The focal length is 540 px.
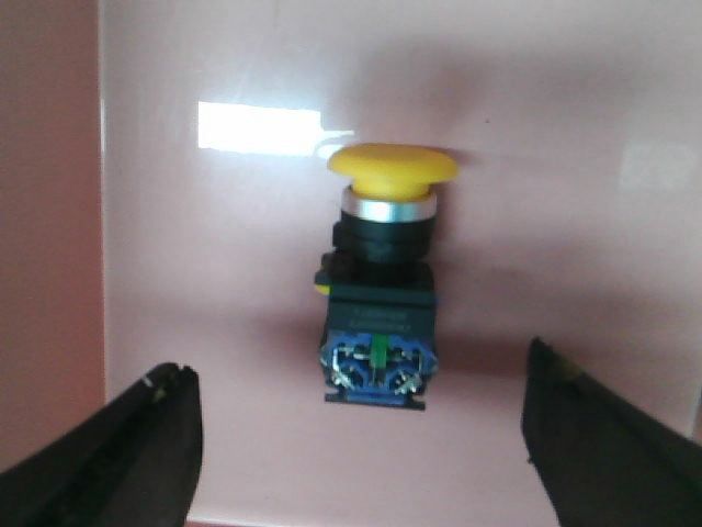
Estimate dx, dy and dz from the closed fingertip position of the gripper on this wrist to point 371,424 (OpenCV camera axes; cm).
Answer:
(0.6, 3.5, 9.2)

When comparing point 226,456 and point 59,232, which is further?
point 226,456

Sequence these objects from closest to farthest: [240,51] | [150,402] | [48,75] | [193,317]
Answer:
[150,402], [48,75], [240,51], [193,317]

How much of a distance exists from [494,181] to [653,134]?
5.4 centimetres

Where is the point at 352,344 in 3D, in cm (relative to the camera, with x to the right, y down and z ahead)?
(0.2, 2.9, 16.9)

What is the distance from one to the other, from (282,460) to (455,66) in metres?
0.160

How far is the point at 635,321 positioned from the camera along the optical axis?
7.67 inches

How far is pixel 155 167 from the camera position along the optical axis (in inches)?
7.52

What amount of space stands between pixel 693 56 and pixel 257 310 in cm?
17.1

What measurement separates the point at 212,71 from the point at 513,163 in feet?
0.351

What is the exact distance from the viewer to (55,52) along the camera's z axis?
0.162 meters

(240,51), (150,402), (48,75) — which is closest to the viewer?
(150,402)

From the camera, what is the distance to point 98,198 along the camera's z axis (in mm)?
192

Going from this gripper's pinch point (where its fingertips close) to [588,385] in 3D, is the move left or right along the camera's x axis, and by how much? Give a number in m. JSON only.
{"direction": "right", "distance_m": 0.039}

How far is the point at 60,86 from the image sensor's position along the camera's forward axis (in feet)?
0.547

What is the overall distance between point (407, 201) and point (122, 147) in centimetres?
10.4

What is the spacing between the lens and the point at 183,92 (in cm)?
18.5

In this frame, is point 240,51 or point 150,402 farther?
point 240,51

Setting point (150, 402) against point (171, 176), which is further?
point (171, 176)

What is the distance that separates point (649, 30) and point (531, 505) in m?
0.176

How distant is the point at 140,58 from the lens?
7.24 inches

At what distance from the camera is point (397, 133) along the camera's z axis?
0.185 metres

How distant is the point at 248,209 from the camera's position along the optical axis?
19.3cm

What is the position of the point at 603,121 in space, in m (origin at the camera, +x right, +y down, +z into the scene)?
(0.085, -0.043, 0.182)

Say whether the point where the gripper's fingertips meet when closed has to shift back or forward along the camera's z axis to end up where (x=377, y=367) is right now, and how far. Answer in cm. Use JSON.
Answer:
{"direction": "forward", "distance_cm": 5.4}

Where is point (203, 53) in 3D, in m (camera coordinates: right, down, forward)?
(-0.048, -0.066, 0.183)

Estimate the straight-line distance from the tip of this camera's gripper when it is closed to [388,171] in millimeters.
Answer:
66
